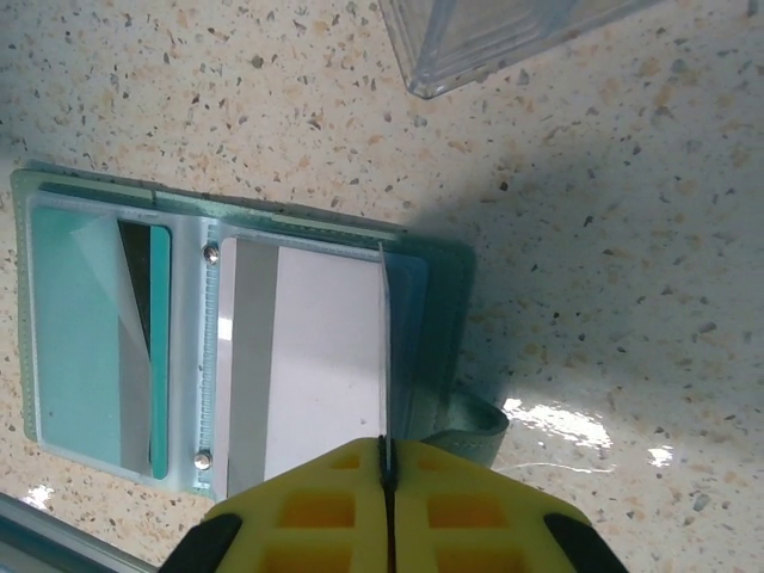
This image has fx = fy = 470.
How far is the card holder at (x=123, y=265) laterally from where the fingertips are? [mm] 83 left
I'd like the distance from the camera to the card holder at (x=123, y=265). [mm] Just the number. 145
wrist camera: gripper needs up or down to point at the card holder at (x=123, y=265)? up
